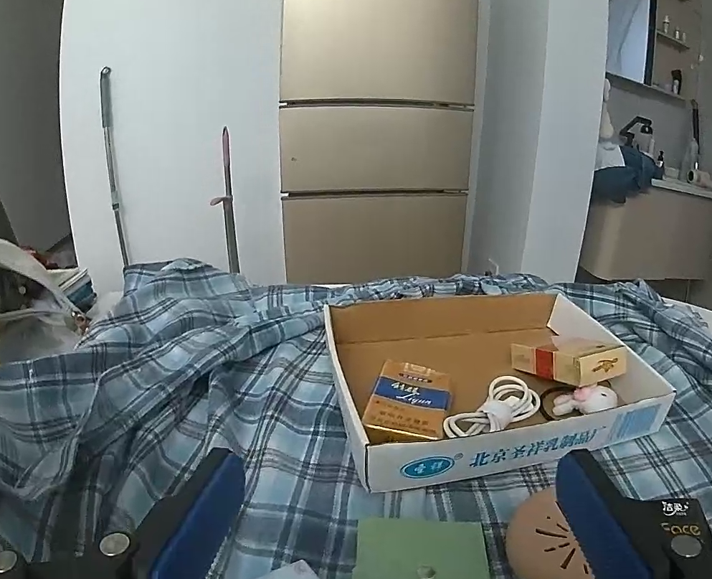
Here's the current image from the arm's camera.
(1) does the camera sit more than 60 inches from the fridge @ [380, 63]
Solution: No.
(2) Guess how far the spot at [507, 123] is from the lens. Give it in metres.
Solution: 1.456
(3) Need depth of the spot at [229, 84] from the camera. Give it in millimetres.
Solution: 1455
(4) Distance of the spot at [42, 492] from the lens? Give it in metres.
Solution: 0.156
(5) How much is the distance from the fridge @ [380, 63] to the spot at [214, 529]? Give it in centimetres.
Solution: 116.7
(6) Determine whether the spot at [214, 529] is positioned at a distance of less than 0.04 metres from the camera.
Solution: No.
